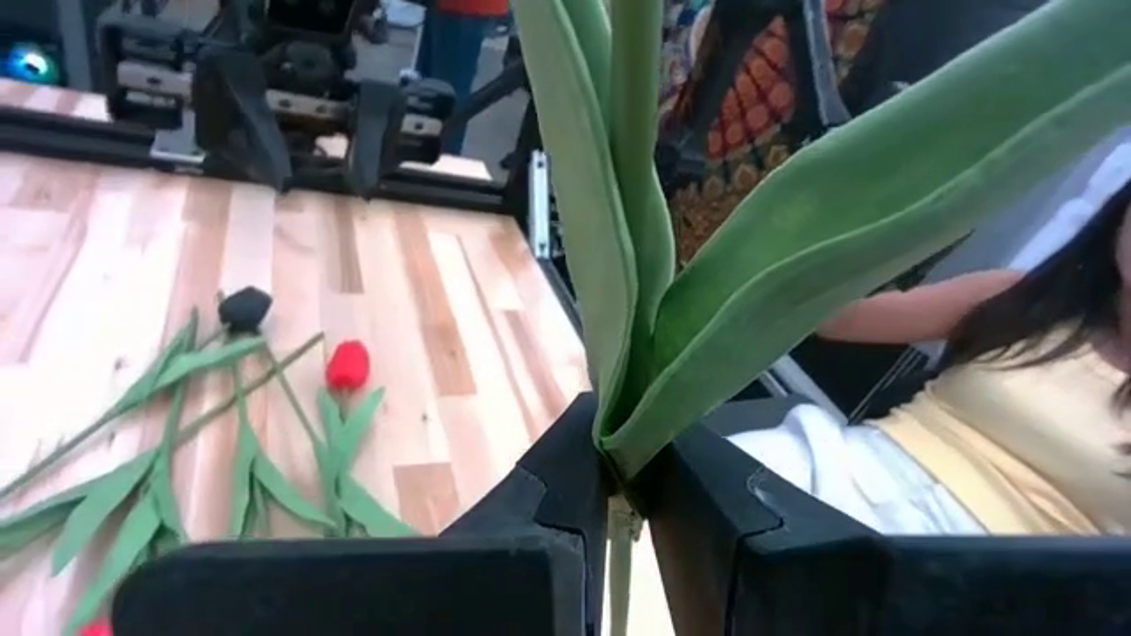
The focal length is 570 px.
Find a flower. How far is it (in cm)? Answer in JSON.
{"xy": [347, 368], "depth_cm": 47.6}
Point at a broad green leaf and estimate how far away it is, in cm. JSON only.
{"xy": [889, 188], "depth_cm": 7.5}
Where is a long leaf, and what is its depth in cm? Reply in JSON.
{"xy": [575, 133], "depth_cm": 8.6}
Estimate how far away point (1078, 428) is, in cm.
58.4
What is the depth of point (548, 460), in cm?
7.7
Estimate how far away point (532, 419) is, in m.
0.54
